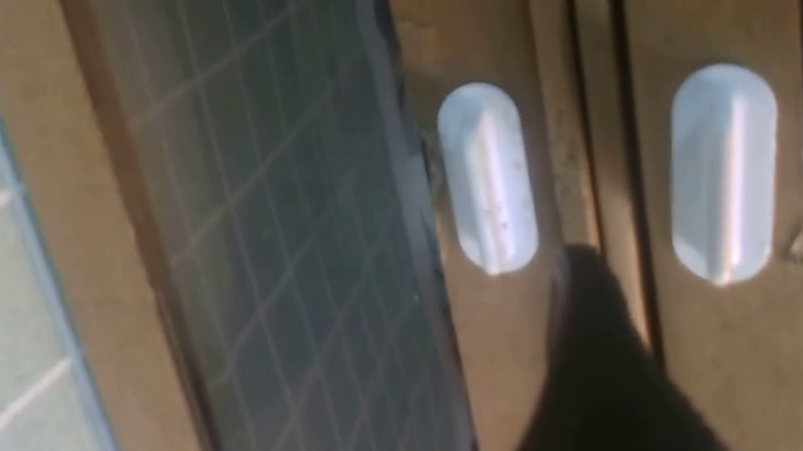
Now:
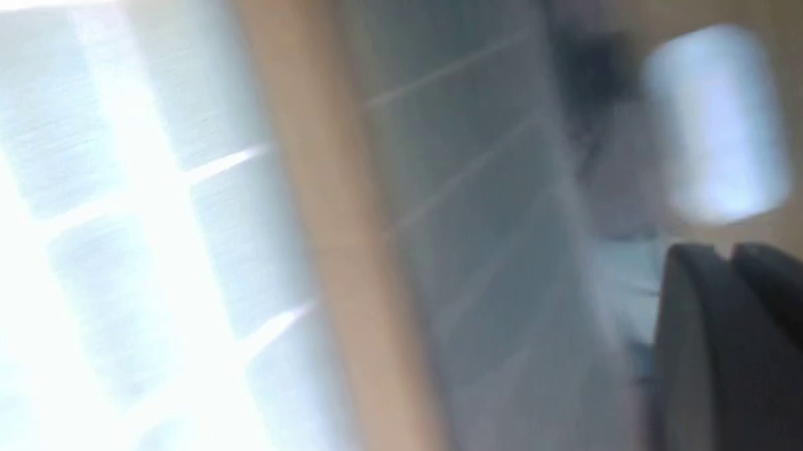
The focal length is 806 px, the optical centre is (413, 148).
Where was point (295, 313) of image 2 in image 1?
[61, 370]
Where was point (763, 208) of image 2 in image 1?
[520, 265]
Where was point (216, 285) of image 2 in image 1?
out of view
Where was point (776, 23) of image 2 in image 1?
[525, 87]
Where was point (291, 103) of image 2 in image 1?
[31, 149]
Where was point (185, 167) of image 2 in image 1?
out of view
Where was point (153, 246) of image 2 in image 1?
out of view
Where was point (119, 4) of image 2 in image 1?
out of view
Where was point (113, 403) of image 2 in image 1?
out of view
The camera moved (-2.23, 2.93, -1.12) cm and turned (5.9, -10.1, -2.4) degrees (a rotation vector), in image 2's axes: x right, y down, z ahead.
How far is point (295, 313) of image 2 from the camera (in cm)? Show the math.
Same point in image 1: (61, 370)
Lens distortion: small
With the camera's turn undone = (61, 370) rotated by (-5.9, 10.1, 2.4) degrees = (201, 434)
Disparity in y = 434 − 313 = 121 px
Pixels from centre = 434 − 148 = 286 px
Depth = (focal length × move down − pixels from centre × move ahead) ÷ disparity = (806 × 2.93 − 286 × (-1.12)) ÷ 121 = (2361.58 − (-320.32)) ÷ 121 = 2681.9 ÷ 121 = 22.2 cm
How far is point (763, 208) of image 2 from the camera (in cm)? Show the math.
Same point in image 1: (520, 265)
Lens distortion: small
With the camera's turn undone = (520, 265) rotated by (-5.9, 10.1, 2.4) degrees = (667, 366)
Disparity in y = 366 − 208 = 158 px
Pixels from centre = 366 − 148 = 218 px
Depth = (focal length × move down − pixels from centre × move ahead) ÷ disparity = (806 × 2.93 − 218 × (-1.12)) ÷ 158 = (2361.58 − (-244.16)) ÷ 158 = 2605.74 ÷ 158 = 16.5 cm
